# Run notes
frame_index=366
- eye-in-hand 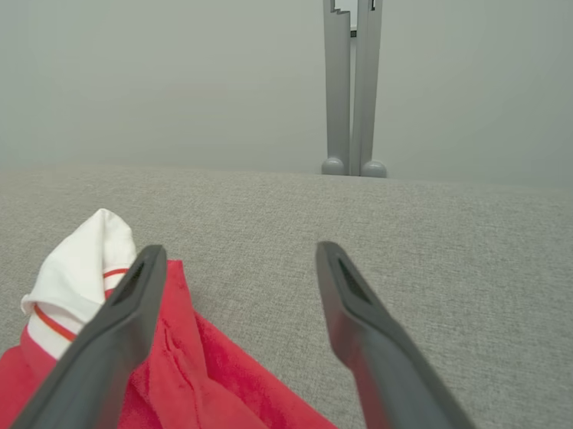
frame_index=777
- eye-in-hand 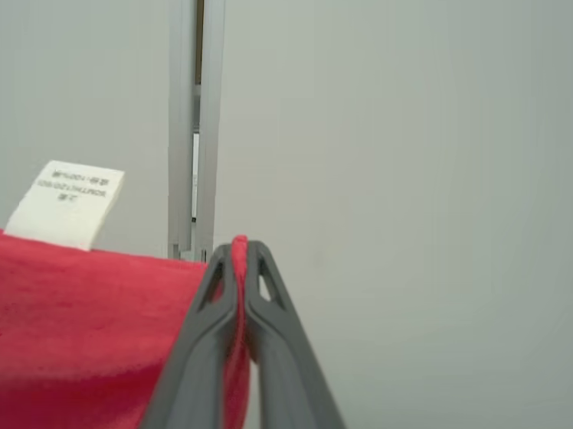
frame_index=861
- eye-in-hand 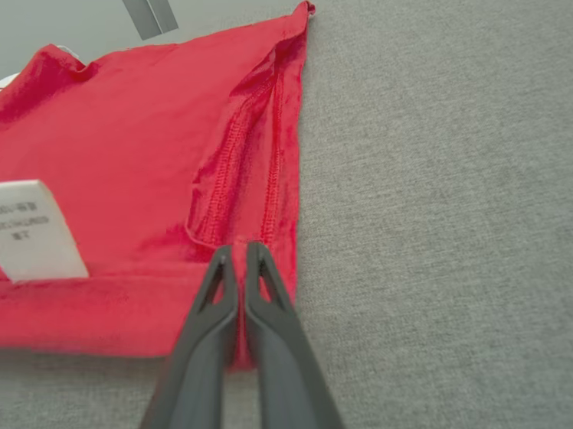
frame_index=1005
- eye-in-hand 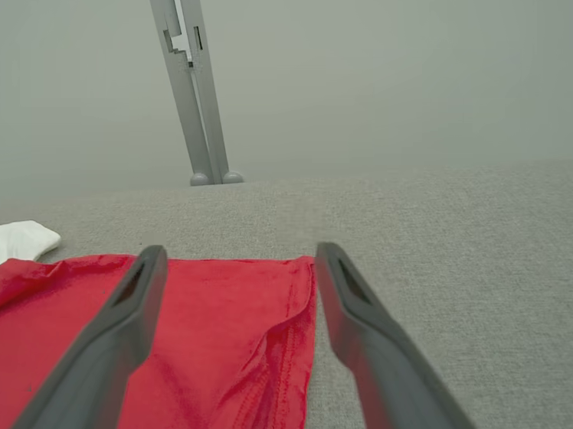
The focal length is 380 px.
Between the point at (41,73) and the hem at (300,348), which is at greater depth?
the point at (41,73)
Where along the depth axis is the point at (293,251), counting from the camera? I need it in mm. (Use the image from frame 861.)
approximately 161 millimetres
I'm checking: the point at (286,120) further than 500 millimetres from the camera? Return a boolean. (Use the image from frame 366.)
true
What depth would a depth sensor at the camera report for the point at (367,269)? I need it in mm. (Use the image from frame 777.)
approximately 583 millimetres
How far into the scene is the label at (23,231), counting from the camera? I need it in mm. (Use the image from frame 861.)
approximately 141 millimetres
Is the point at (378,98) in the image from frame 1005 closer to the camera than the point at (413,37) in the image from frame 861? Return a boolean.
false
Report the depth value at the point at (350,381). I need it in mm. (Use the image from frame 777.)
approximately 612 millimetres
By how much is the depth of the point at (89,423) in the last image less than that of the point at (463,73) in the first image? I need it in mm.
501 millimetres
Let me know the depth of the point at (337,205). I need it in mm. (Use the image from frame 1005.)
approximately 374 millimetres
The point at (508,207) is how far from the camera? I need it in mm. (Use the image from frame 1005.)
approximately 356 millimetres
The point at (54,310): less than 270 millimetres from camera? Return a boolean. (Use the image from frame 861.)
true
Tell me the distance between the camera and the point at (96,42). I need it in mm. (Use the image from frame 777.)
approximately 570 millimetres
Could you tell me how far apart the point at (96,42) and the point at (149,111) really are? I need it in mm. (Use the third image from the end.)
approximately 142 millimetres
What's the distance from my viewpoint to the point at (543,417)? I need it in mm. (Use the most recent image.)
approximately 199 millimetres
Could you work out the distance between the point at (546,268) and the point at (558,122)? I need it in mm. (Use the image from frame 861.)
approximately 79 millimetres
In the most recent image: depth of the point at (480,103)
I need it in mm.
approximately 666 millimetres
